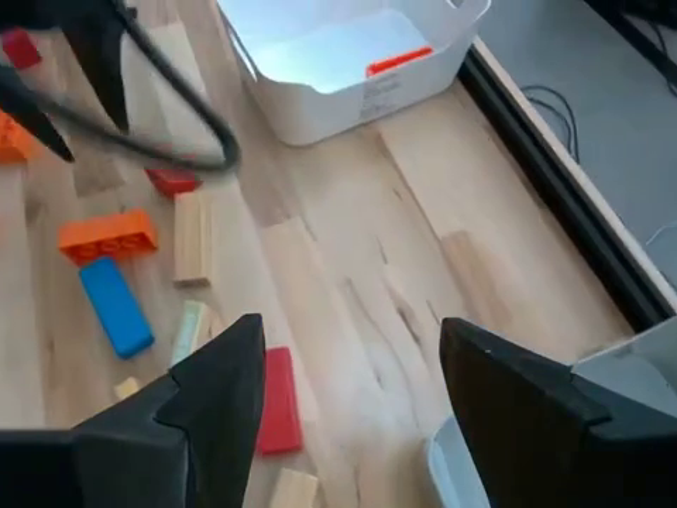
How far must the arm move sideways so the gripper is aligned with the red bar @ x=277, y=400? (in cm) left by 3.4
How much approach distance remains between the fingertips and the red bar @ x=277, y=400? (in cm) 13.8
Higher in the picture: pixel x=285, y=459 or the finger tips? the finger tips
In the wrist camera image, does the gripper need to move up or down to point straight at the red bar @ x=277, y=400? down
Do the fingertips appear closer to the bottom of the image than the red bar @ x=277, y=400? no
